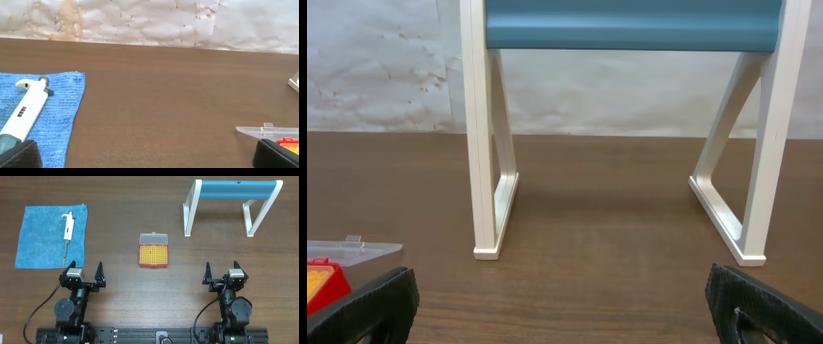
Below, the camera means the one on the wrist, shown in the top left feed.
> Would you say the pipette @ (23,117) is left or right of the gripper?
left
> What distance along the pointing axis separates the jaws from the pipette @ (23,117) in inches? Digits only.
6.5
